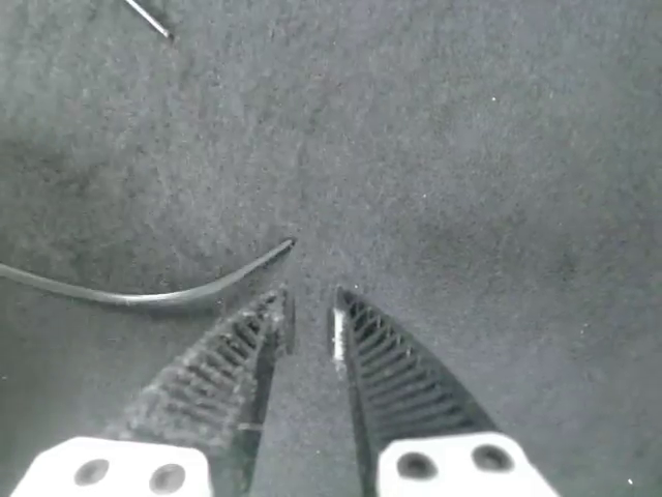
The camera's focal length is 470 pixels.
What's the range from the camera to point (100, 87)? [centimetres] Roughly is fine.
17 centimetres
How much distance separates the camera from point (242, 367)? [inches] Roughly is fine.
4 inches
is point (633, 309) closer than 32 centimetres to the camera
yes
